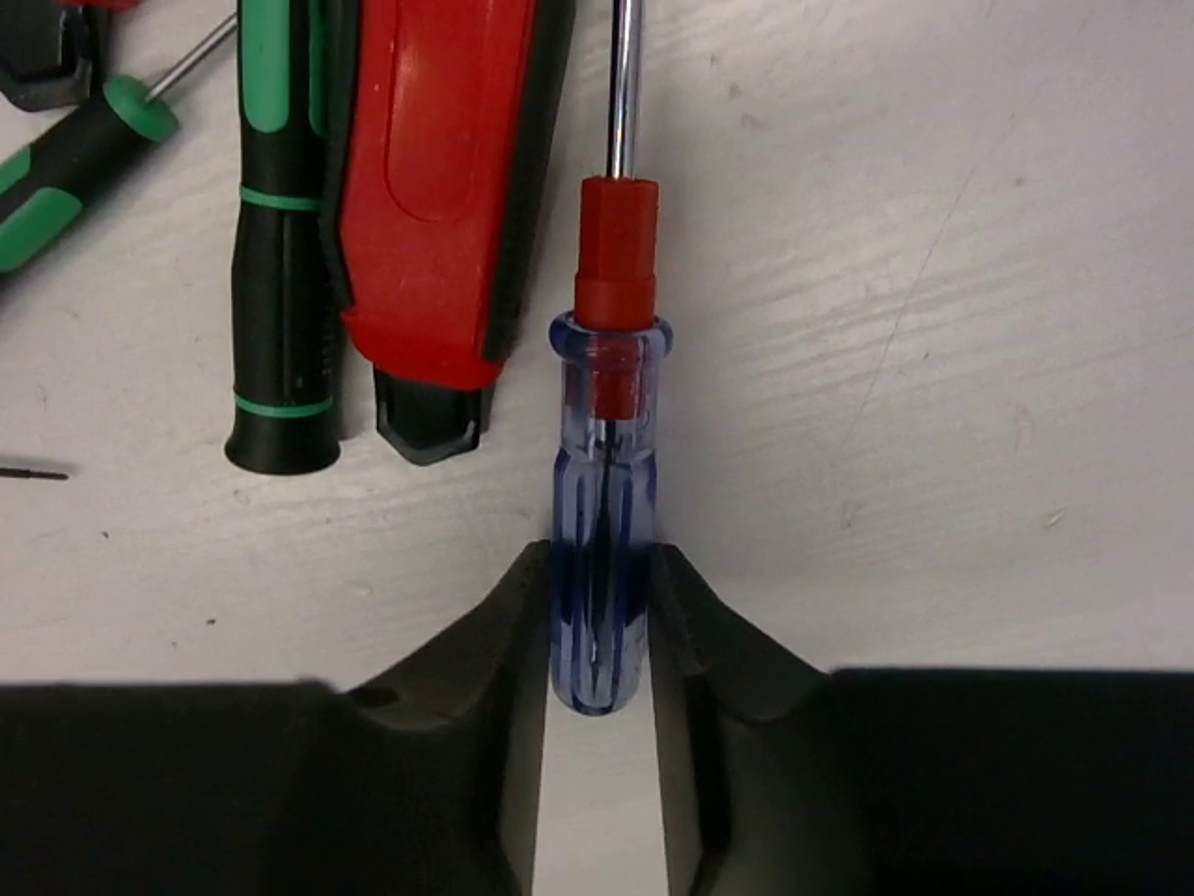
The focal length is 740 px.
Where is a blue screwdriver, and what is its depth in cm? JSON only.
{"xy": [610, 340], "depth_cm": 11.7}
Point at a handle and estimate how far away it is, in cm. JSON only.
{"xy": [284, 316], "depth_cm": 11.9}
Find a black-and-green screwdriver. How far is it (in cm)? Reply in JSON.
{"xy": [56, 176], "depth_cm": 11.7}
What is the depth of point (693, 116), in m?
0.12
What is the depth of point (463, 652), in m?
0.09
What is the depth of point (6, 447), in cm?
14.9
